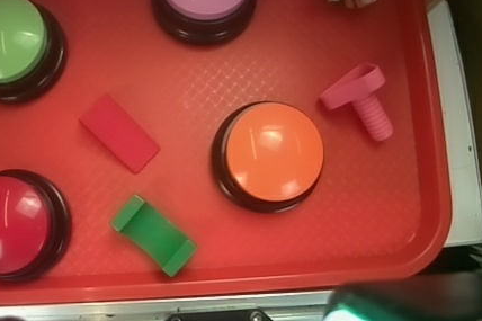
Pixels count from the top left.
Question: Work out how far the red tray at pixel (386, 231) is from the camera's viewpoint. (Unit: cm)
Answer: 30.1 centimetres

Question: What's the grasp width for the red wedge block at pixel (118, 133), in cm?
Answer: 3.2 centimetres

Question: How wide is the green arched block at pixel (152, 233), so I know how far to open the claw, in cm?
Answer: 3.0 centimetres

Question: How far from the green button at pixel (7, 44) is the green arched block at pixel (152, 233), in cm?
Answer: 18.2 centimetres

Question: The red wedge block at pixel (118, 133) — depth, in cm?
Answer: 29.7 centimetres

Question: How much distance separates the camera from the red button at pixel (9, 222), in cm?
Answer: 25.9 centimetres

